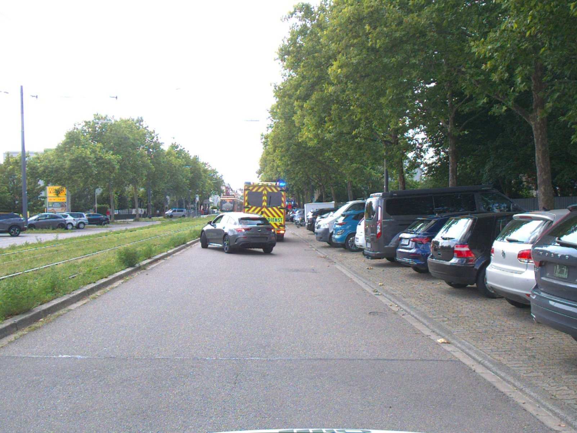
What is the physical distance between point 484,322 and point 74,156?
52.6m

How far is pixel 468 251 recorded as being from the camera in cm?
1018

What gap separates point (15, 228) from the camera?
132ft

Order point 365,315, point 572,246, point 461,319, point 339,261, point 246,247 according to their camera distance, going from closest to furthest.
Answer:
point 572,246 < point 461,319 < point 365,315 < point 339,261 < point 246,247

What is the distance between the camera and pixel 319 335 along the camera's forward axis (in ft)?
24.3

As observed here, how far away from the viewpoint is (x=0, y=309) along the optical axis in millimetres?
7794

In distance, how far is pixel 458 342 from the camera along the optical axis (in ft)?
23.1

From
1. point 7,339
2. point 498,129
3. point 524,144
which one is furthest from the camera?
point 498,129

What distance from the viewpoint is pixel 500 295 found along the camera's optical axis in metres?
8.78

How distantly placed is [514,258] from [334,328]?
2722mm

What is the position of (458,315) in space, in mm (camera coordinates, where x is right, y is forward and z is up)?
(2517, 8628, -1399)

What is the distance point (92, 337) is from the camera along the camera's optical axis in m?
7.18

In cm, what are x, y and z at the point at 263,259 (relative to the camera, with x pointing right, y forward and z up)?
(-82, 1875, -133)

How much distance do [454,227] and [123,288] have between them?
661cm

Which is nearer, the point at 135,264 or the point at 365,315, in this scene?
the point at 365,315

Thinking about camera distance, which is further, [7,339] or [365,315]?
[365,315]

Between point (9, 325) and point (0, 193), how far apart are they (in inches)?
2073

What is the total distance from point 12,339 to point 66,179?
5233 centimetres

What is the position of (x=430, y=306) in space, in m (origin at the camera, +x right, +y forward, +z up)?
(2.31, 9.45, -1.39)

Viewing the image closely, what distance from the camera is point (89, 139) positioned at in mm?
71522

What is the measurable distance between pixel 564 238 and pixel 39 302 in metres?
7.15

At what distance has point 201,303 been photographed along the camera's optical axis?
9763 millimetres

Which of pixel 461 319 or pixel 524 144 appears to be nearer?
pixel 461 319
